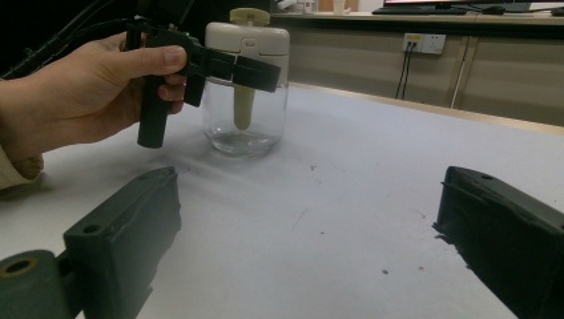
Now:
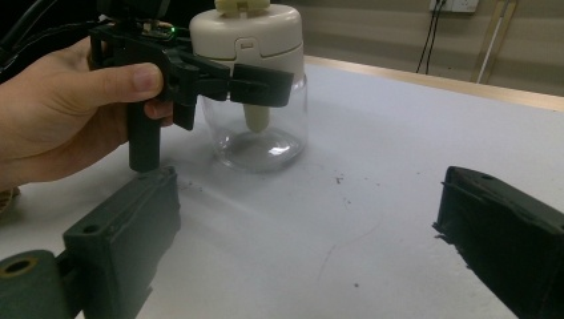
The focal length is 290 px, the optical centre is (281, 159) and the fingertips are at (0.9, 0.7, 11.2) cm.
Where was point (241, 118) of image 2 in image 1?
[230, 118]
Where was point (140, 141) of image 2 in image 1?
[149, 122]
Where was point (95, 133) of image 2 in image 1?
[120, 107]
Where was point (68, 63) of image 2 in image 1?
[106, 48]
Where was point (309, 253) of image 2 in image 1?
[285, 212]
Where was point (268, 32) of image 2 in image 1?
[266, 38]
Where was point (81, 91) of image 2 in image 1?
[123, 63]
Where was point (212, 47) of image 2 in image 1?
[222, 42]
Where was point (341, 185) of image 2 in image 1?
[313, 169]
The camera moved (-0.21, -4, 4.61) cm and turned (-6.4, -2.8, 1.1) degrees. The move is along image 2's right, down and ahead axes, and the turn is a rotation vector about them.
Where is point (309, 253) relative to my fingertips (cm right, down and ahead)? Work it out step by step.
Match in image 1: (285, 212)
Lens distortion: small
With the camera's turn undone = (285, 212) rotated by (6.4, 2.8, -1.1) degrees = (300, 179)
Parallax in y = 179 − 253 = -74 px
Pixels from centre = 179 − 159 = 20 px
Depth = (focal length × move down − pixels from centre × move ahead) ÷ parallax = (290 × (-4) − 20 × 4.61) ÷ (-74) = (-1160 − 92.2) ÷ (-74) = -1252.2 ÷ (-74) = 16.9 cm
Right of the camera = (x − centre x) × depth ÷ focal length = (309 − 281) × 16.9 ÷ 290 = 1.6 cm
Down from the camera = (y − centre y) × depth ÷ focal length = (253 − 159) × 16.9 ÷ 290 = 5.5 cm
Offset = (right, down, depth) − fingertips = (1.6, 5.5, 16.9) − (0.9, 0.7, 11.2) = (0.7, 4.8, 5.7) cm
Between the fingers? no
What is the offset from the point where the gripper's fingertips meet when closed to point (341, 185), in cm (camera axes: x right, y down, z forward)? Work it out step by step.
Match in image 1: (313, 169)
Lens distortion: small
With the camera's turn undone = (313, 169) rotated by (6.4, 2.8, -1.1) degrees = (327, 136)
Parallax in y = 136 − 185 = -49 px
Pixels from centre = 136 − 159 = -23 px
Depth = (focal length × move down − pixels from centre × move ahead) ÷ parallax = (290 × (-4) − (-23) × 4.61) ÷ (-49) = (-1160 − (-106.03)) ÷ (-49) = -1053.97 ÷ (-49) = 21.5 cm
Right of the camera = (x − centre x) × depth ÷ focal length = (341 − 281) × 21.5 ÷ 290 = 4.4 cm
Down from the camera = (y − centre y) × depth ÷ focal length = (185 − 159) × 21.5 ÷ 290 = 1.9 cm
Offset = (right, down, depth) − fingertips = (4.4, 1.9, 21.5) − (0.9, 0.7, 11.2) = (3.5, 1.2, 10.3) cm
Between the fingers? no
